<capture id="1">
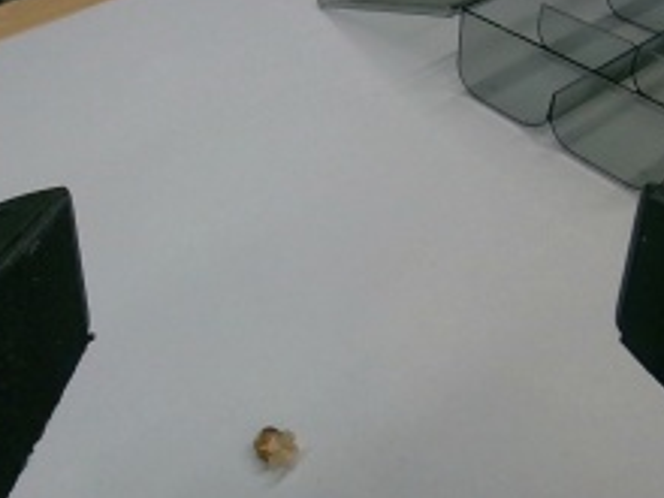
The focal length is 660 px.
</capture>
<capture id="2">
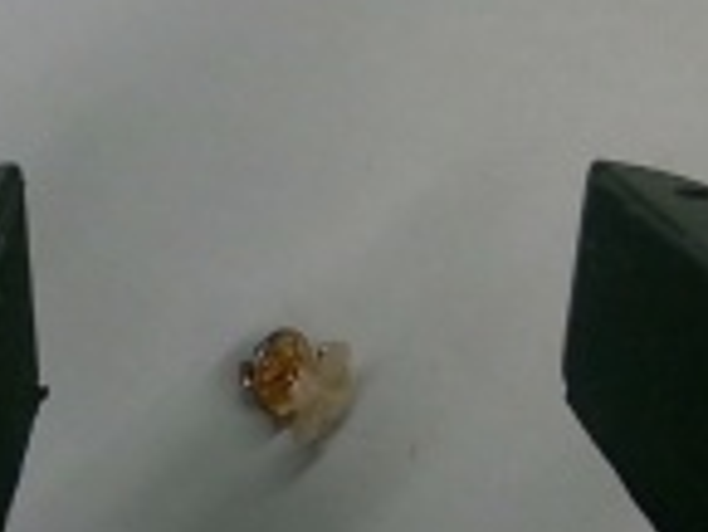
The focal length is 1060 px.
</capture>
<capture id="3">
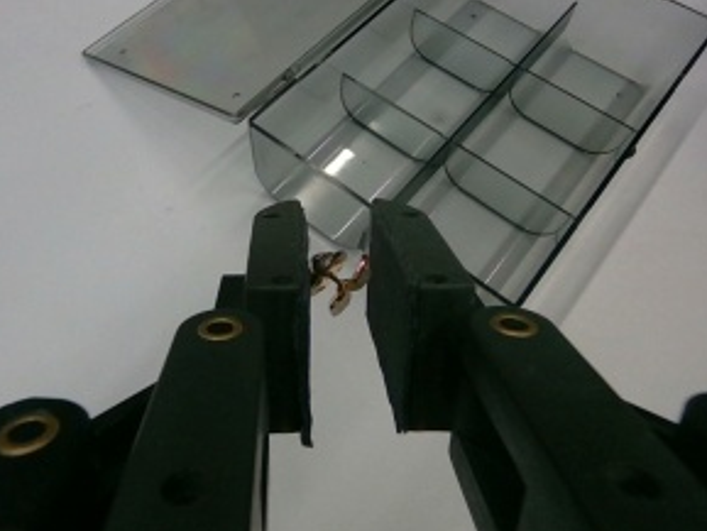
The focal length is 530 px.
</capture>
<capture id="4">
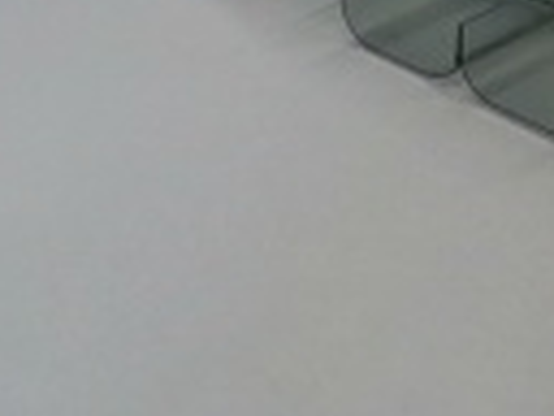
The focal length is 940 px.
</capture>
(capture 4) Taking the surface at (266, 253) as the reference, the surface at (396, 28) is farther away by 0.073 metres.
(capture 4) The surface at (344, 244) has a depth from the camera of 0.282 metres.
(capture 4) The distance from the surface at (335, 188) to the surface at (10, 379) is 0.119 metres.
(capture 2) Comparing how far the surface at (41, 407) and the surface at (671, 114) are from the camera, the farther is the surface at (671, 114).
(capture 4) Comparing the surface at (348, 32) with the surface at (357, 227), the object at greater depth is the surface at (348, 32).
